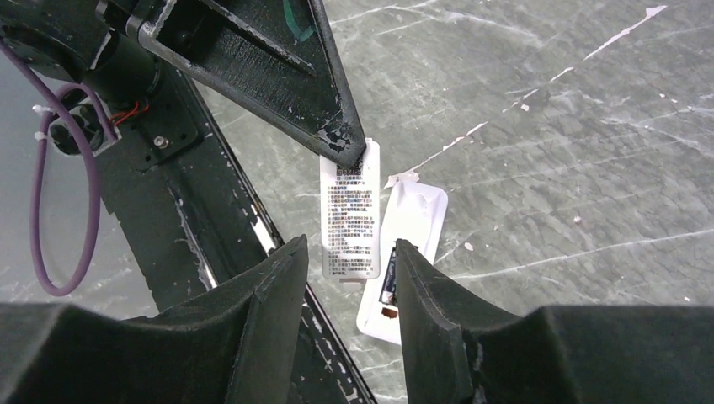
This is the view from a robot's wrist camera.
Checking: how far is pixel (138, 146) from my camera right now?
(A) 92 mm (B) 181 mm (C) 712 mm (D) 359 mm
D
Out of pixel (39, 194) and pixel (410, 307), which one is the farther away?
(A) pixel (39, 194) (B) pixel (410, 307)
A
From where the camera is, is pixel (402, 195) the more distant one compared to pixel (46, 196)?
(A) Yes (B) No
B
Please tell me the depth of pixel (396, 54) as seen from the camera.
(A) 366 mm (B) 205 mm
A
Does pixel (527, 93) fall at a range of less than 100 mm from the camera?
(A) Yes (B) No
B
